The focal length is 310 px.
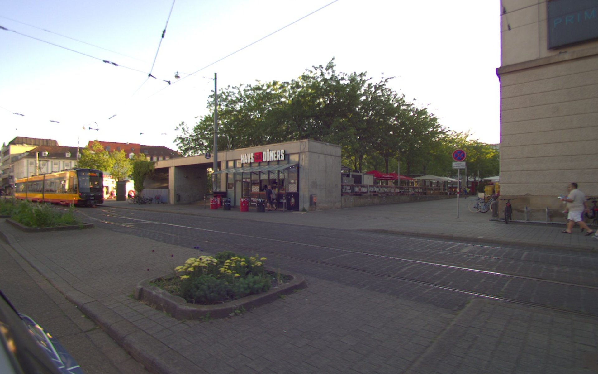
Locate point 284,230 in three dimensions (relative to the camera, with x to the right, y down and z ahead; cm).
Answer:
(-36, 158, 1133)

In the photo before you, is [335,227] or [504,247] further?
[335,227]

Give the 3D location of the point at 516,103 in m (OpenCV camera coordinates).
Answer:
(9.97, -3.58, 13.97)

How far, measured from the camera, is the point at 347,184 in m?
24.6

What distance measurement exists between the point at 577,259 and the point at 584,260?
12cm

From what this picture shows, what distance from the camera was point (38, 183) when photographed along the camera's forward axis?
37.3 meters

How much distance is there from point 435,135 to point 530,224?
1328 inches

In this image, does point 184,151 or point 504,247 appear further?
point 184,151

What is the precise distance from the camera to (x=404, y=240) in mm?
9029

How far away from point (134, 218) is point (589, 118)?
69.6 ft

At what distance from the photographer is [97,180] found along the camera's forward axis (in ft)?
98.3

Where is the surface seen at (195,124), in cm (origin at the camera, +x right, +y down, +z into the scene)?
(-1375, -822, 4306)

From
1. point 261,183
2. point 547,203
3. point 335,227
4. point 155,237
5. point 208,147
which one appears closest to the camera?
point 155,237

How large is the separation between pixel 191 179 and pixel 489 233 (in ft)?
99.5

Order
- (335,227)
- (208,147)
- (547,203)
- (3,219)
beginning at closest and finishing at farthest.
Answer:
(335,227) → (547,203) → (3,219) → (208,147)

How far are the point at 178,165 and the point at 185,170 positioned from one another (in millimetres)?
1578

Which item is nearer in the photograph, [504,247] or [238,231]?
[504,247]

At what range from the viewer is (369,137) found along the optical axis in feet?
117

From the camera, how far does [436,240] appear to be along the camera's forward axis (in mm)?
8860

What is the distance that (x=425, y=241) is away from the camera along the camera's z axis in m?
8.69

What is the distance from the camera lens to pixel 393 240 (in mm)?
9029

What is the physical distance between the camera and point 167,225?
13.2 meters

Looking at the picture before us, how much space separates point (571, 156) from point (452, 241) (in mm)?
8297
